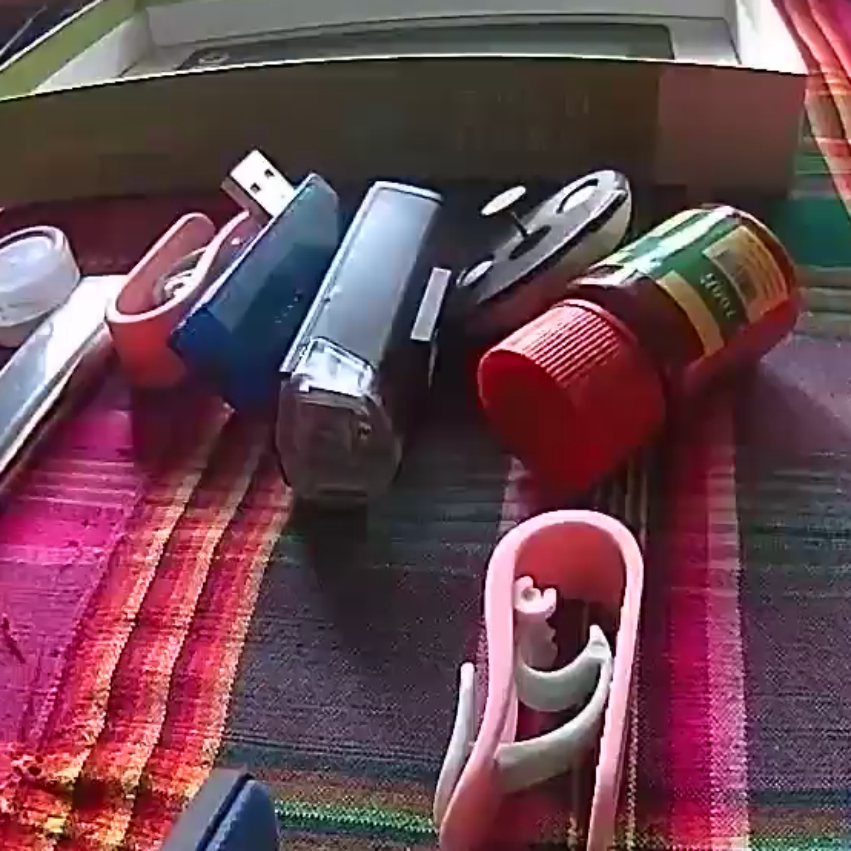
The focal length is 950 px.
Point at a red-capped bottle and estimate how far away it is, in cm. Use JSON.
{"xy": [704, 291], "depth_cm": 15.4}
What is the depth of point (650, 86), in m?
0.214
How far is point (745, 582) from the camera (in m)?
0.149
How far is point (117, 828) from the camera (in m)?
0.120
